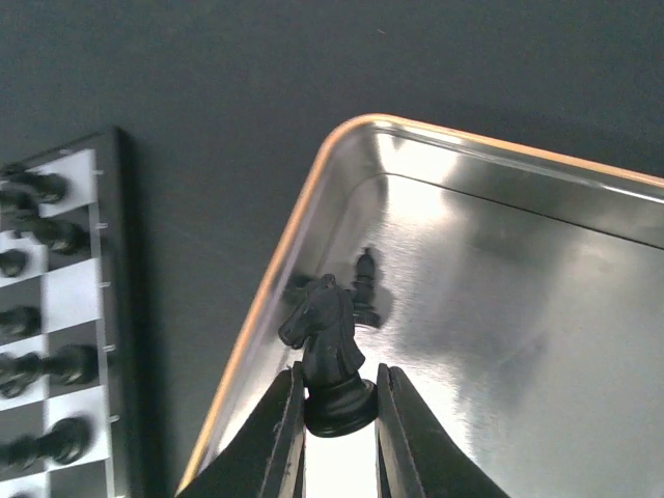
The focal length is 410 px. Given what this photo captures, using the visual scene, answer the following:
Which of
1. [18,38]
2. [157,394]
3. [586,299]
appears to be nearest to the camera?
[586,299]

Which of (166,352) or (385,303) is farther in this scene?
(166,352)

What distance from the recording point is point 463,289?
0.174 metres

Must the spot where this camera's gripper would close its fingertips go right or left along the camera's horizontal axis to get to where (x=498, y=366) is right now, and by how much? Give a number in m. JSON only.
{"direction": "right", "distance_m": 0.067}

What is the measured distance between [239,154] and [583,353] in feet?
0.608

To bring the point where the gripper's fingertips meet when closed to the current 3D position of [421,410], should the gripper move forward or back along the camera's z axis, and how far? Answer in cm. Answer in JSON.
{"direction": "back", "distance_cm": 2.7}

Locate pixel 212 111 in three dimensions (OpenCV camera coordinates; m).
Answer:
(-0.066, -0.079, 0.230)

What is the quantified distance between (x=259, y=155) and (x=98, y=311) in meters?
0.112

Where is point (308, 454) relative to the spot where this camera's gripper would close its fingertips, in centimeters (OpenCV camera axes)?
(-1.1, 5.4, 7.6)

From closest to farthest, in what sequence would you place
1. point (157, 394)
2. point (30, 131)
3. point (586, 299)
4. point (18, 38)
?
point (586, 299), point (157, 394), point (30, 131), point (18, 38)

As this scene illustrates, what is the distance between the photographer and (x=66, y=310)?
20.0cm

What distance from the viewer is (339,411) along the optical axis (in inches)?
3.41

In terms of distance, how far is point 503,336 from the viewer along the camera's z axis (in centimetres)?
16.6

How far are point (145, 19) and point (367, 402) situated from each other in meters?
0.280

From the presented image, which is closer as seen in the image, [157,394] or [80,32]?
[157,394]

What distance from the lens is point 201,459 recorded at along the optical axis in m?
0.130

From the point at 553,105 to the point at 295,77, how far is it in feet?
0.430

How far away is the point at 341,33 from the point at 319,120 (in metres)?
0.054

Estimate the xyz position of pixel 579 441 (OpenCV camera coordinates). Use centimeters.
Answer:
(9.5, 7.2, 15.2)

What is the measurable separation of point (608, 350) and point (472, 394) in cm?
5.5

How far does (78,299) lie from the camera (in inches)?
7.89

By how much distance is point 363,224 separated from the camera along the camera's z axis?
191 millimetres

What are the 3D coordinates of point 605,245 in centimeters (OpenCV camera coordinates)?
(11.4, -0.2, 16.5)

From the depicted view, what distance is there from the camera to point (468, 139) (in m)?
0.134

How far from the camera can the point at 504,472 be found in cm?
15.5

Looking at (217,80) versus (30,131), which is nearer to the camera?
(217,80)

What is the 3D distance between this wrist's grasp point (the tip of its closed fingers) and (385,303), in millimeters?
88
